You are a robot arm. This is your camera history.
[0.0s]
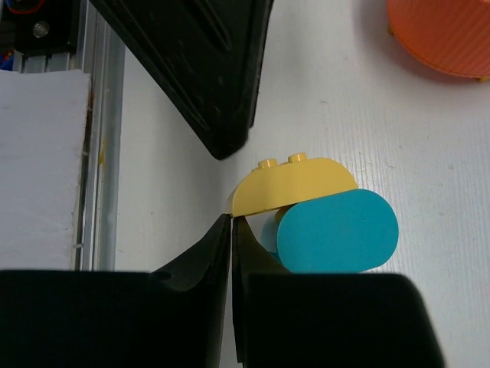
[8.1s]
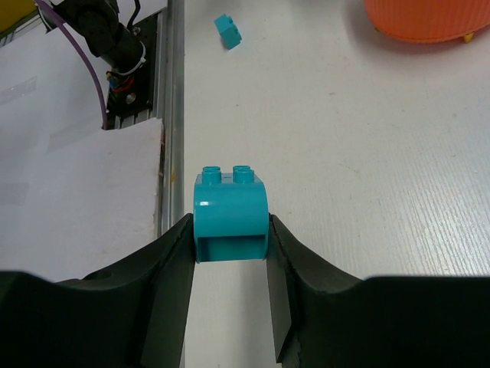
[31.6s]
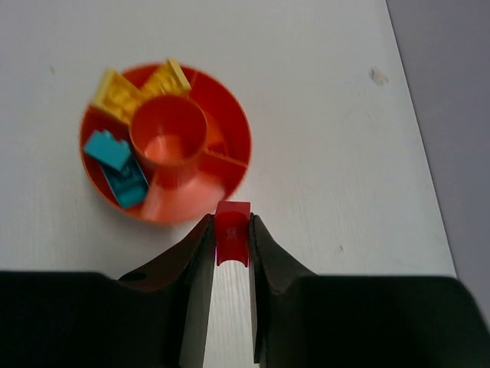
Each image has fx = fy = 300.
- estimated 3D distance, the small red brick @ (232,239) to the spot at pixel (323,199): 27.2 centimeters
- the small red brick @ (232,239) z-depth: 14.1 centimeters
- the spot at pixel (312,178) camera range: 39.2 centimeters
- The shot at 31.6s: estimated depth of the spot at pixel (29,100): 33.4 centimeters
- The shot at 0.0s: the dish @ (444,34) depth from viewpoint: 21.1 centimeters
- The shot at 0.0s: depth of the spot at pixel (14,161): 31.6 centimeters
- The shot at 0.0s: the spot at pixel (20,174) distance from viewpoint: 31.1 centimeters
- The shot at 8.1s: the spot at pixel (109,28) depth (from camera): 41.8 centimeters
